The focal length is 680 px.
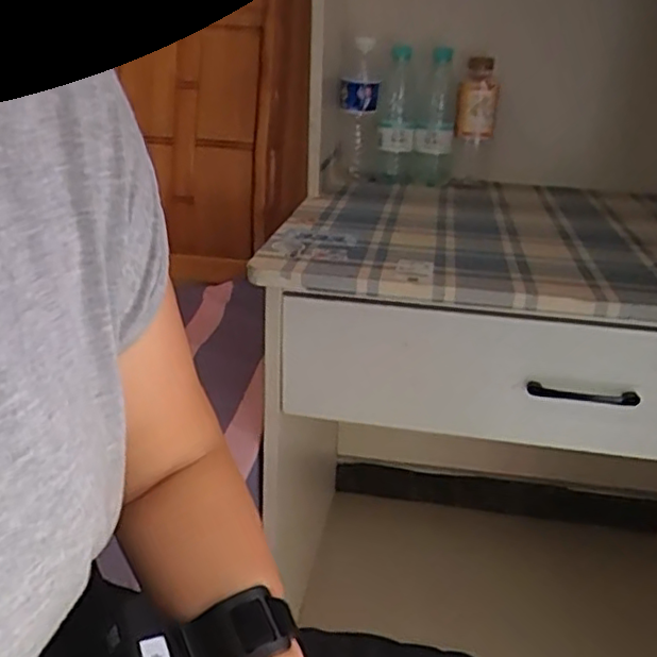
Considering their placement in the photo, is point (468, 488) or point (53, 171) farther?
point (468, 488)

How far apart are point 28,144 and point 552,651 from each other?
131.7cm

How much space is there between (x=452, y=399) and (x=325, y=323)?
17.5 centimetres

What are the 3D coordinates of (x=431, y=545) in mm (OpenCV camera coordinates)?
(219, 463, 1442)

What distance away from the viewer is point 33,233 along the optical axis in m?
0.24

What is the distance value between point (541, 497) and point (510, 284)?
920 mm

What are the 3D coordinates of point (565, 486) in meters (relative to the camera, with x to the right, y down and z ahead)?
(0.499, 0.333, 1.427)

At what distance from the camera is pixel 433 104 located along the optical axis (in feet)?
3.47

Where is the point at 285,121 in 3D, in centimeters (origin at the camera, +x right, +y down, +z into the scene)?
(-6.9, -33.2, 108.7)

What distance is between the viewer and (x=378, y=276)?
27.41 inches

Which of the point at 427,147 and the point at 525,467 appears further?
the point at 525,467

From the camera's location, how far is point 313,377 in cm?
76.6

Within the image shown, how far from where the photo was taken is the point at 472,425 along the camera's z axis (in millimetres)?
817

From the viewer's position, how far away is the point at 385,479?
1515 millimetres

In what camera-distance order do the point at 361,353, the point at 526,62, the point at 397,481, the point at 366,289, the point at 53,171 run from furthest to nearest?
1. the point at 397,481
2. the point at 526,62
3. the point at 361,353
4. the point at 366,289
5. the point at 53,171

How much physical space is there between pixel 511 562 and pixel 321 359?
0.89 metres

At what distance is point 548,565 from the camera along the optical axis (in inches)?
55.55

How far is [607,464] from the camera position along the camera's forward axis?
4.287 ft

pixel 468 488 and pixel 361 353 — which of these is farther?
pixel 468 488

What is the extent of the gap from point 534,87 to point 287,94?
0.56 metres

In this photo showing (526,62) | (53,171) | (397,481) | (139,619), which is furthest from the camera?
(397,481)

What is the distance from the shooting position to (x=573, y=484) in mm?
1404

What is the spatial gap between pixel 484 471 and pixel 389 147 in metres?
0.74
